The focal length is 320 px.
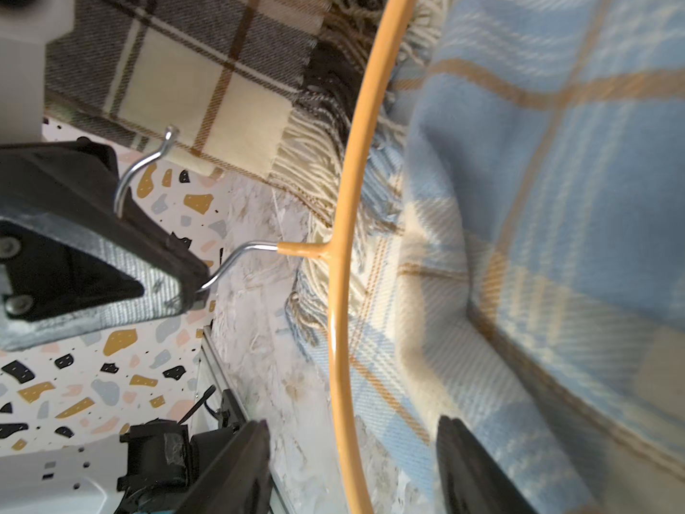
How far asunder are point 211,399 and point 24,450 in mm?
344

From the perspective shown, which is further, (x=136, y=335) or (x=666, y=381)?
(x=136, y=335)

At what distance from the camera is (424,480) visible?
0.210 m

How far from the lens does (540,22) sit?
0.498 ft

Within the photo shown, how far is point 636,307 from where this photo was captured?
119 millimetres

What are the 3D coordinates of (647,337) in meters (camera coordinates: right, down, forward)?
(0.113, 0.028, 0.116)

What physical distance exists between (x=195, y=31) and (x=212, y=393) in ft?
1.769

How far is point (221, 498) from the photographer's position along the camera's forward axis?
0.068 m

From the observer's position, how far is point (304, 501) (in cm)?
33.7

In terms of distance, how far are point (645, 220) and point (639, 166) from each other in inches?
0.77

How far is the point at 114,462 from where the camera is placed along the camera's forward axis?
0.374 metres

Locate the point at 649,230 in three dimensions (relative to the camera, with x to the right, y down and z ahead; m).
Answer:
(0.115, -0.009, 0.116)

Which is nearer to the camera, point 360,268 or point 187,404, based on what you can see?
point 360,268

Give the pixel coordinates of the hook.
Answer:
(263, 247)

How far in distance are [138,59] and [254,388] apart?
0.382 m

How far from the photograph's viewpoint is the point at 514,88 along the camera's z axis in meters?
0.161

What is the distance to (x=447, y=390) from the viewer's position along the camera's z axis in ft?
0.528

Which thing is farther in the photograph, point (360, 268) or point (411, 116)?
point (360, 268)
